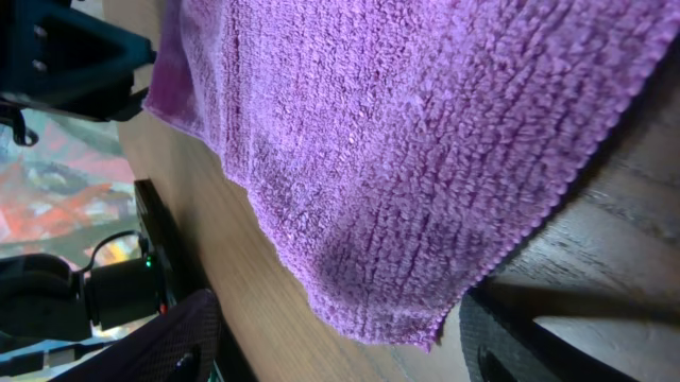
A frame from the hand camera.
Tell me how far the end effector's fingertips are from the purple cloth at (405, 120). I need it in millimetres. Roughly is fine. Format: JSON
Answer: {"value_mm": 58}
